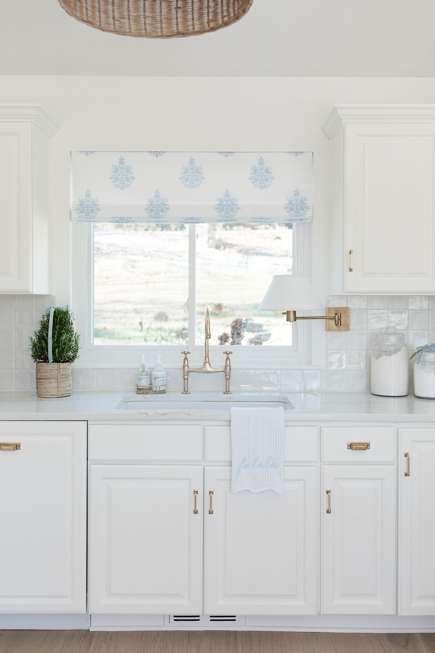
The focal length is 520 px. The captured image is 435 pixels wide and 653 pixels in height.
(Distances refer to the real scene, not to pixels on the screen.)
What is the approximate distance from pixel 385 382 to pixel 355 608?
996mm

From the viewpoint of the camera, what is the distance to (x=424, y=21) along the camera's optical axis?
217 cm

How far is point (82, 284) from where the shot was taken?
109 inches

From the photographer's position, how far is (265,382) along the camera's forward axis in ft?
8.86

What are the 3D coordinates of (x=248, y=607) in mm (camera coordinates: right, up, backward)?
(123, -1128, -2100)

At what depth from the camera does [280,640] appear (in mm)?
2158

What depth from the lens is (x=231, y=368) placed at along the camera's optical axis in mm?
2654

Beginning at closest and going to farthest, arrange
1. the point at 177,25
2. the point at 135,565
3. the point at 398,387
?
the point at 177,25 → the point at 135,565 → the point at 398,387

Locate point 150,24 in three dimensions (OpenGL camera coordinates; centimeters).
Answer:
(-17, 77, -132)

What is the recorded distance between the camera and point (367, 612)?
2.10 metres

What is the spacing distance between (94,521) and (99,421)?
1.32 feet

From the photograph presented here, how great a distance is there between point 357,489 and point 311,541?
28 cm

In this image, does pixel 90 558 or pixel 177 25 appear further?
pixel 90 558

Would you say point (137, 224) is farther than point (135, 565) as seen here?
Yes

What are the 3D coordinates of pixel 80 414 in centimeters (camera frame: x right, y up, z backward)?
(-55, -35, -210)

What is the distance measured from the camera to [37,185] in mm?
2465

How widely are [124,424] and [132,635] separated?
2.95 feet

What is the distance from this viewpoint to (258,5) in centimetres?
204

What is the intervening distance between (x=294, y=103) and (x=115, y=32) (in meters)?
1.56

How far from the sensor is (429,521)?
210 cm

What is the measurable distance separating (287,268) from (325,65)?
1007 millimetres

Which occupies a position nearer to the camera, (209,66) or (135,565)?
(135,565)

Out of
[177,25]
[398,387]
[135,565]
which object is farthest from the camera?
[398,387]
